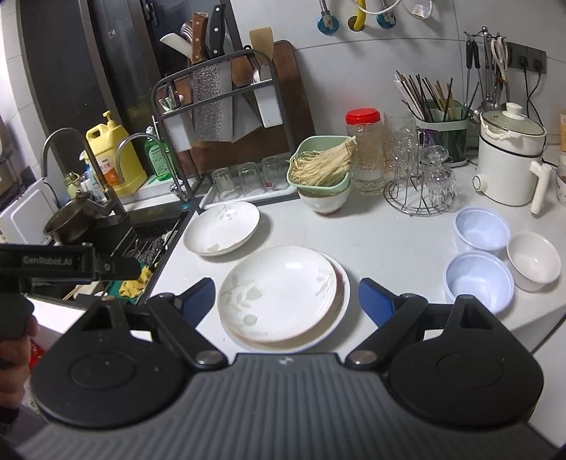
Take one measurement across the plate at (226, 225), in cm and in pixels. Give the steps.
Physical size ~ 18.3 cm
Edges: (185, 245), (259, 213)
Size in the image = sqrt((259 - 185)**2 + (245 - 213)**2) = 81 px
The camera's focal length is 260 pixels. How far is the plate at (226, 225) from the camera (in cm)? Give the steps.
Depth = focal length * physical size / size in the image = 260 * 18.3 / 81 = 58.7 cm
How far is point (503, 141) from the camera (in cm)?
38.0
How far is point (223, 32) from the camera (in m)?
0.43
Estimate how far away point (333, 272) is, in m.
0.38
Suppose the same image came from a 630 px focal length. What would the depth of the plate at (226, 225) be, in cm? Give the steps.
Depth = focal length * physical size / size in the image = 630 * 18.3 / 81 = 142.3 cm
